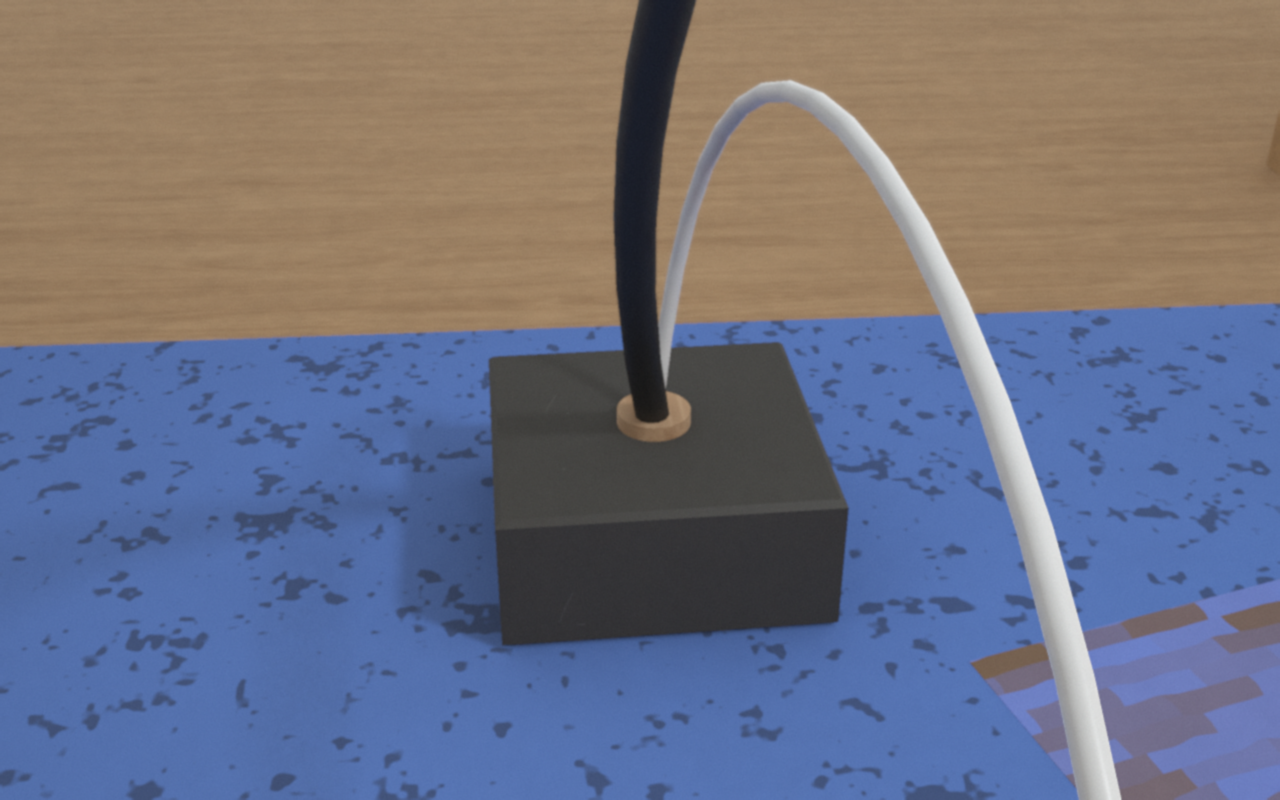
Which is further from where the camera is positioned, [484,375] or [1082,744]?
[484,375]

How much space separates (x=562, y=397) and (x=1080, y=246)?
2545mm

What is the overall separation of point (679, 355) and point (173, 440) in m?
0.198

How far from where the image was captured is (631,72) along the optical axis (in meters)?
0.310

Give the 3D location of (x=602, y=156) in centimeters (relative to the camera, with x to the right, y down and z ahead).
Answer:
(-8.4, -54.8, 326.2)

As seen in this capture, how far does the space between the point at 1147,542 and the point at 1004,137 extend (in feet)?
9.921

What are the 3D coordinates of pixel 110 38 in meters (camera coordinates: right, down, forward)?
(-1.471, -1.004, 4.027)

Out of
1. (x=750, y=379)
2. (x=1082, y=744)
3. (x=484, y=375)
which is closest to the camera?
(x=1082, y=744)

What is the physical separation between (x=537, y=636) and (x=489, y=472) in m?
0.101

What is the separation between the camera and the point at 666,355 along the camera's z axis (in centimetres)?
46.3

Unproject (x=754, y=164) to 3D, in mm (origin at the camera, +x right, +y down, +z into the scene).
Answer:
(254, -523, 3221)

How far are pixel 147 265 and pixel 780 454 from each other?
253.1cm

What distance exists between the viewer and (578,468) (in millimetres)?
448

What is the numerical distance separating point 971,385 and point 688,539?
0.692ft

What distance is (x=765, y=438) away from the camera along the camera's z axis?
0.463m

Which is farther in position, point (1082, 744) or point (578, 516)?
point (578, 516)

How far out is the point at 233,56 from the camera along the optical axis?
12.758 ft

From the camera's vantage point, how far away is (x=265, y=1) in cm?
435.1

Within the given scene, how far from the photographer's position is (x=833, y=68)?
149.87 inches

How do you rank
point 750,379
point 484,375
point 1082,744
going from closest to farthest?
point 1082,744 < point 750,379 < point 484,375

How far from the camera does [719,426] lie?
469 mm

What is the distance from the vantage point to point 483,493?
52.0cm

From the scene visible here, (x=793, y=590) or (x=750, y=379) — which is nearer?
(x=793, y=590)
